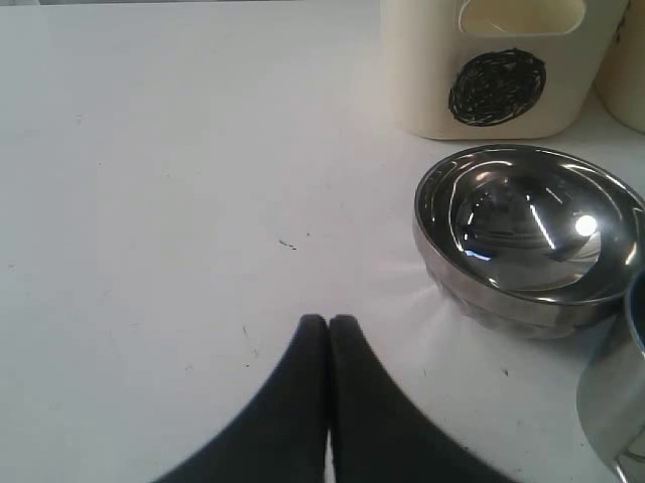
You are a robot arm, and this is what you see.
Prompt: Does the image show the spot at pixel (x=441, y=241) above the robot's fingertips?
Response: Yes.

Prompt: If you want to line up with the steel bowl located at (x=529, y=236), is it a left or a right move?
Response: The steel bowl located at (x=529, y=236)? right.

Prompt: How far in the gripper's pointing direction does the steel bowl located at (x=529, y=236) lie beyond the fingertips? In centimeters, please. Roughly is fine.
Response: About 14 cm, forward only.

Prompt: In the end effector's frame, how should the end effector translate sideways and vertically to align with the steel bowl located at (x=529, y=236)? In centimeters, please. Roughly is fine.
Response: Move 11 cm right and 3 cm down.

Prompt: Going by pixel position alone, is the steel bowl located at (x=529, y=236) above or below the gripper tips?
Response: In the frame, the steel bowl located at (x=529, y=236) is above the gripper tips.

